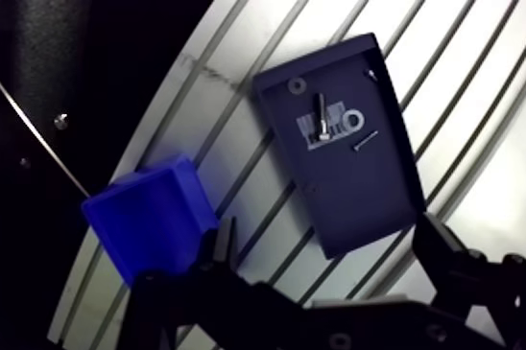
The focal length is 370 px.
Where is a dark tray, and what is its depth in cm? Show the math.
Pixel: (360, 187)
Edges: (291, 167), (403, 123)
Span in pixels = √((403 − 291)² + (167 − 123)²) = 120 px
Actual span ≈ 12.6 cm
Distance from the camera = focal length × actual span ÷ span in pixels = 370 × 12.6 ÷ 120 = 38.9 cm
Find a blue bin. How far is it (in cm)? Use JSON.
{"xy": [150, 216], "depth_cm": 40.1}
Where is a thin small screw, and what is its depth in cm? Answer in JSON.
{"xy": [371, 135], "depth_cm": 37.0}
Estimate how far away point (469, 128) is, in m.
0.378
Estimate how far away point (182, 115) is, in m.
0.370
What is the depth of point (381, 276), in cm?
44.1
